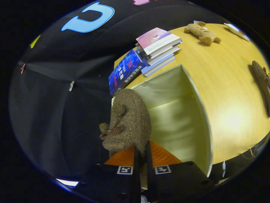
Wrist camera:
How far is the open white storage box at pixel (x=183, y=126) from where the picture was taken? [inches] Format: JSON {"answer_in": 10.1}
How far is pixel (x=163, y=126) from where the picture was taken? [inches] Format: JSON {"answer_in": 12.0}
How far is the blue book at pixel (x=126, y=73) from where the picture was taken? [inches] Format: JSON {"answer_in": 17.1}
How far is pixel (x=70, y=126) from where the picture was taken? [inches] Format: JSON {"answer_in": 23.5}
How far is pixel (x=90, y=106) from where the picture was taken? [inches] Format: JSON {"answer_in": 33.0}
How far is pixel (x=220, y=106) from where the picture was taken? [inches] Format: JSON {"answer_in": 7.6}
